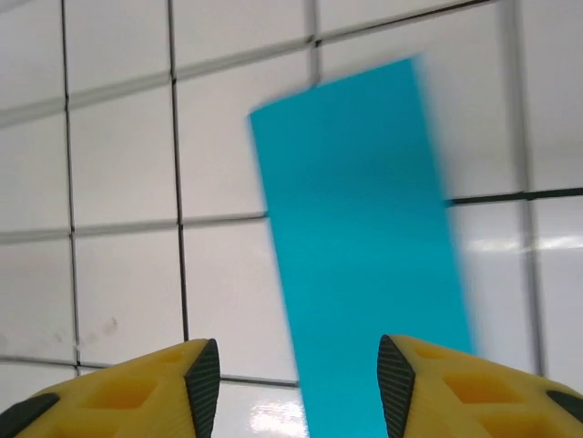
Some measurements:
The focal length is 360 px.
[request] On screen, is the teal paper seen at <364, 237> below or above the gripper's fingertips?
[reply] Above.
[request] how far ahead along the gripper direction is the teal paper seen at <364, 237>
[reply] 10.6 cm.
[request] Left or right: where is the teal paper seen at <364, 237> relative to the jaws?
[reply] Right.
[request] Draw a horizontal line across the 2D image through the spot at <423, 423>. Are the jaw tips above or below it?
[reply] Above.
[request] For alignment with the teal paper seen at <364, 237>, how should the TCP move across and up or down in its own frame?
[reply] Right: 3.8 cm, down: 2.3 cm.
